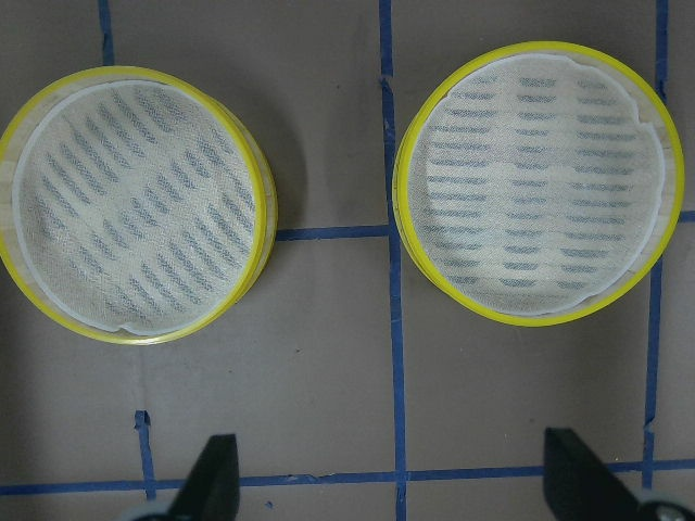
Which object has the greater depth, the point at (578,445) or the point at (45,79)?
point at (45,79)
Not the pixel distance, the real one: how far is the point at (388,169) from the point at (218,462), in centimetres? A rough figure will do. Leave out the unit.
36
What is the distance between the camera and the point at (388,169), in centimetres? A rough figure will do. Leave out the unit.
45
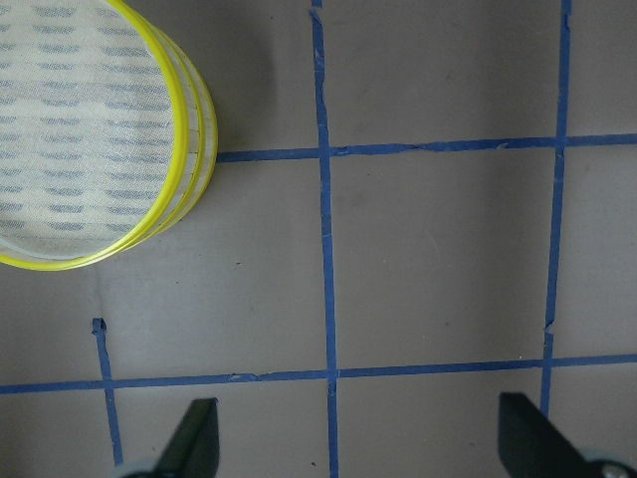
Which object has the greater depth, the point at (519,338) or the point at (151,228)?
point at (519,338)
Not the pixel distance, the real one: how far is the point at (160,267) from the point at (596,304), in centimetres? A rough figure will do. Leave out the unit.
46
What is the distance between the camera and the point at (513,287), in centimetres? A rough figure will do. Leave out the unit.
49
